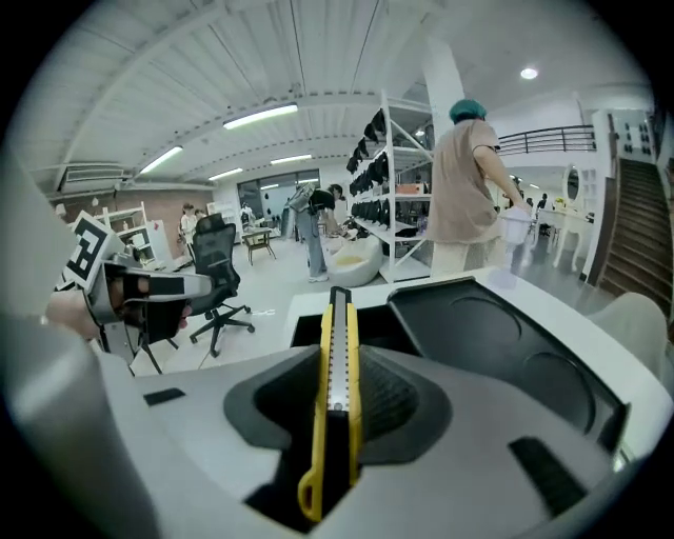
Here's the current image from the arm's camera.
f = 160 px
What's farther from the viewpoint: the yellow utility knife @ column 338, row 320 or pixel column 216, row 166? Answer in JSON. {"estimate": "pixel column 216, row 166"}
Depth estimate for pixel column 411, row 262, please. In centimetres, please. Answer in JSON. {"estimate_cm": 207.0}
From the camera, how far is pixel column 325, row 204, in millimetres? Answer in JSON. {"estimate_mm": 1904}
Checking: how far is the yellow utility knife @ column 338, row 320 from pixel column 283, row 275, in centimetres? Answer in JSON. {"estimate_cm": 264.7}
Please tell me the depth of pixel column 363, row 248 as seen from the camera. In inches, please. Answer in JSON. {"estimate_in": 83.3}
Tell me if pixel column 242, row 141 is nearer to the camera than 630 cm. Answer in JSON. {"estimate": true}
